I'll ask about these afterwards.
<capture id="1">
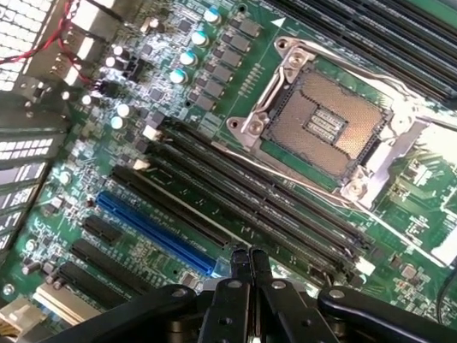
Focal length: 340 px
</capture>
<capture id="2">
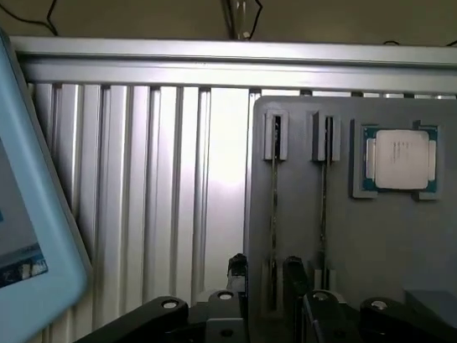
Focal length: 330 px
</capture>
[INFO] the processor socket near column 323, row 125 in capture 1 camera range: 20 cm
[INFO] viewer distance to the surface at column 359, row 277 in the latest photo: 24 cm
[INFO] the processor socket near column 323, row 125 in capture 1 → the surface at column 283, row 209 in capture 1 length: 6 cm
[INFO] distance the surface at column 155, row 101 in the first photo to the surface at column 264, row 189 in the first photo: 9 cm
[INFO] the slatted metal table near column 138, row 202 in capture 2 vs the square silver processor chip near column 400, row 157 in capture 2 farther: the slatted metal table
